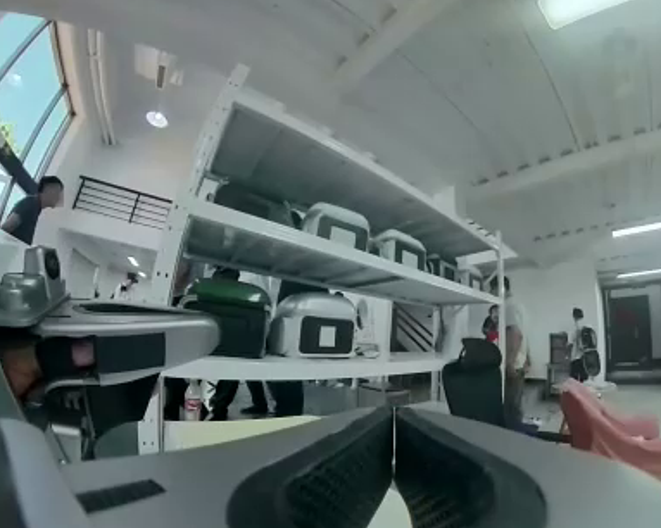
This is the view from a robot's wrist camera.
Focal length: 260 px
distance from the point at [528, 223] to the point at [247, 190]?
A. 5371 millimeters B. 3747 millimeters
B
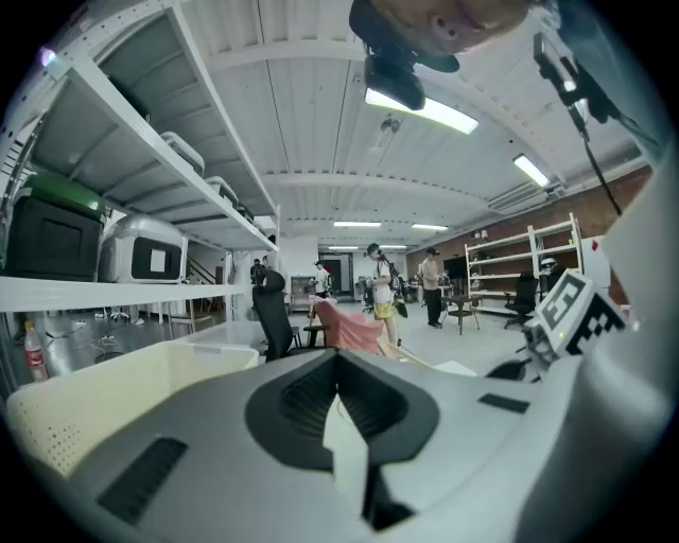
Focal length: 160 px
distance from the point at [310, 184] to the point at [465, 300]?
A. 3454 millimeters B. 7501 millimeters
A
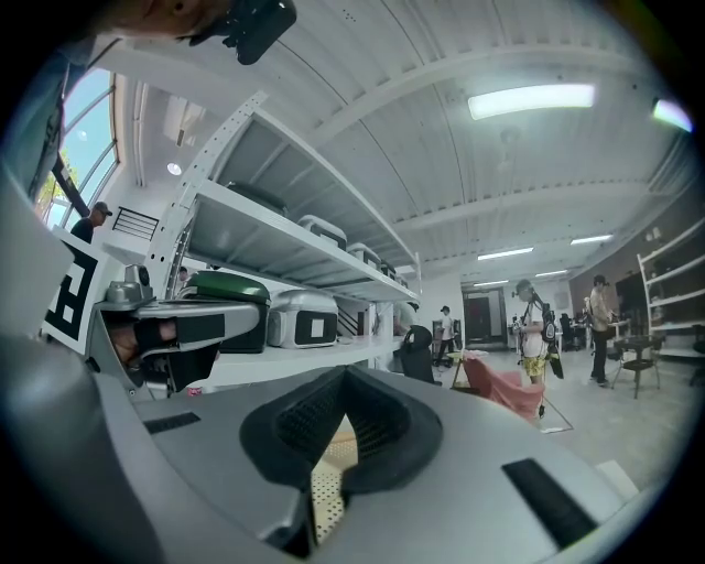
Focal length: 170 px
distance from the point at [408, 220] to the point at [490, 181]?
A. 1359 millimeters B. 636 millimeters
A
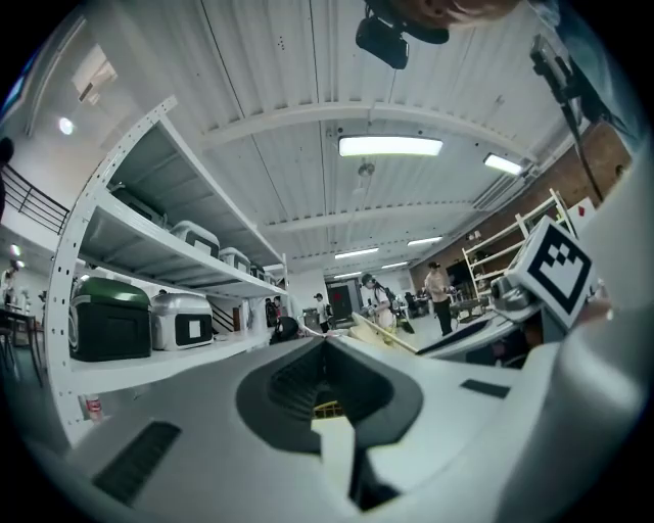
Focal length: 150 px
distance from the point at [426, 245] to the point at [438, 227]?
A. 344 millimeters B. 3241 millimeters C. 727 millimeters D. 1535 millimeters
C
